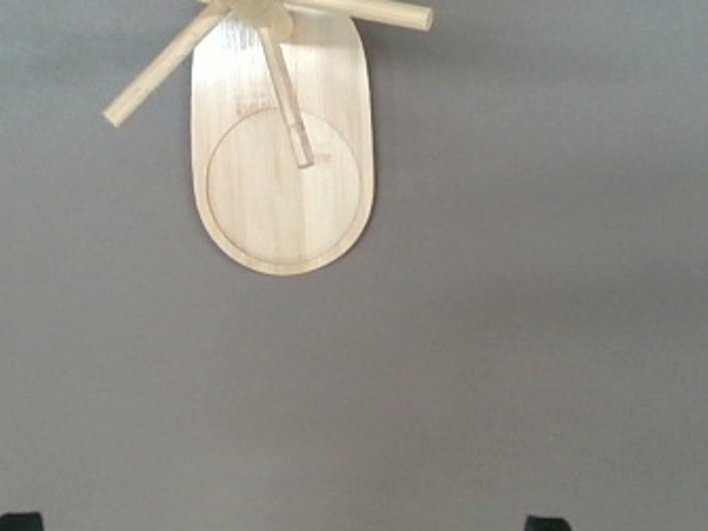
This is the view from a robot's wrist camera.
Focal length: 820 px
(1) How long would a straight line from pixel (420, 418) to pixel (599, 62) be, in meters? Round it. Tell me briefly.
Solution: It's about 0.31 m.
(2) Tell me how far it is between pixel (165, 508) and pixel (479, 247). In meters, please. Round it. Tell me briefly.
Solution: About 0.34 m.
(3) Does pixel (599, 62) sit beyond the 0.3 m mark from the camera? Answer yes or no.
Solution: Yes
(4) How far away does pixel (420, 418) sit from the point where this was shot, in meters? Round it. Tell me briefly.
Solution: It's 0.68 m away.
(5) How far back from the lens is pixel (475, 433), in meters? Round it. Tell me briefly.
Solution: Pixel (475, 433) sits about 0.68 m away.
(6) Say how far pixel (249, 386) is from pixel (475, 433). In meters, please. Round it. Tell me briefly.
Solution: 0.19 m
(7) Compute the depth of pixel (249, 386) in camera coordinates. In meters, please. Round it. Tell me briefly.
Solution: Close to 0.67 m.
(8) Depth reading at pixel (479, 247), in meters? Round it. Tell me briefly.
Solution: Its depth is about 0.65 m.
